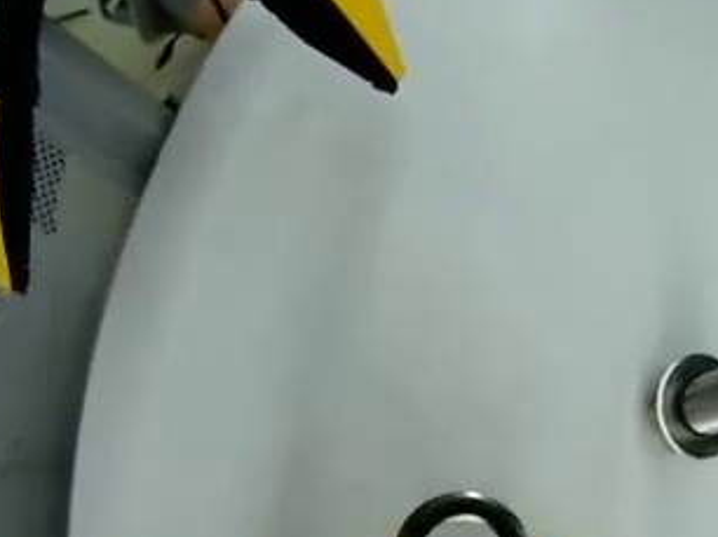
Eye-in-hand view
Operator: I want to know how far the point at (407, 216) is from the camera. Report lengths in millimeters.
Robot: 190
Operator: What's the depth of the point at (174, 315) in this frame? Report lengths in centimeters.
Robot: 19.2
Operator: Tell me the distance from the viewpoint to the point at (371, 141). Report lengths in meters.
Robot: 0.207
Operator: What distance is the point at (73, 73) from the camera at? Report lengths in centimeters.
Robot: 19.4
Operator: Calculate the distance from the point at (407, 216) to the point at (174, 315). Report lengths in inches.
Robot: 3.9
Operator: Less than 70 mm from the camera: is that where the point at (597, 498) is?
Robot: nope
